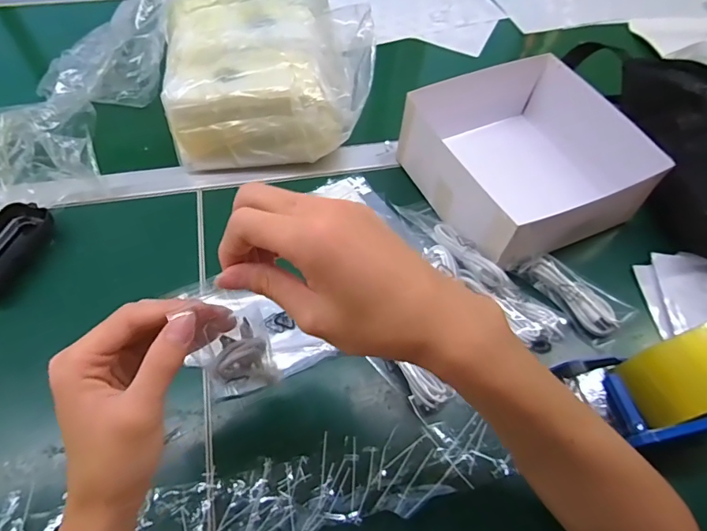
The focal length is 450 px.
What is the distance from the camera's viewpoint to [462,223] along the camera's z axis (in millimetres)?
483

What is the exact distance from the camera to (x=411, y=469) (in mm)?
377

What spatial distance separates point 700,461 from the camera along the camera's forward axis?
41.1 centimetres

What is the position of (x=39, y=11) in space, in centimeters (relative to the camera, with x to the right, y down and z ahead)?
(-116.7, -94.1, 164.7)

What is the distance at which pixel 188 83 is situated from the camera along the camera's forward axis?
459 millimetres

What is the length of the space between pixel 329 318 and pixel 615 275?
0.416 meters

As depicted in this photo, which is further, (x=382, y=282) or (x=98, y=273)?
(x=98, y=273)

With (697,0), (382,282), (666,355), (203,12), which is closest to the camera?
(382,282)

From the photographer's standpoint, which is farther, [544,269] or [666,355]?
[544,269]

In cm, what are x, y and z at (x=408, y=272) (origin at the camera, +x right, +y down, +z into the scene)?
(2.8, 0.3, 23.0)

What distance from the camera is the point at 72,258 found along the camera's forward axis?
0.474 m

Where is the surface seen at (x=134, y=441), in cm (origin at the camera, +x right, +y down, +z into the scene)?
(-11.1, 8.9, 22.7)

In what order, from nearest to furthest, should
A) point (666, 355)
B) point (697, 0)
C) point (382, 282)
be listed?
point (382, 282) → point (666, 355) → point (697, 0)

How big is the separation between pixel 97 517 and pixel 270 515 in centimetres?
15.1

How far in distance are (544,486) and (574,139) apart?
426 mm

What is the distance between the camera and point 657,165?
0.474 m

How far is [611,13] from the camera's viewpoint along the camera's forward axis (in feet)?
2.987

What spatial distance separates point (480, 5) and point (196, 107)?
551 millimetres

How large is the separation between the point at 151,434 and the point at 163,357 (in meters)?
0.039

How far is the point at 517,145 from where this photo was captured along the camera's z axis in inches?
24.89

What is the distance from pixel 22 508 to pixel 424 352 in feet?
1.156

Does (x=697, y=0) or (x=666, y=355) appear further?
(x=697, y=0)

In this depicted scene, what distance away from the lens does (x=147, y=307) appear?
255mm
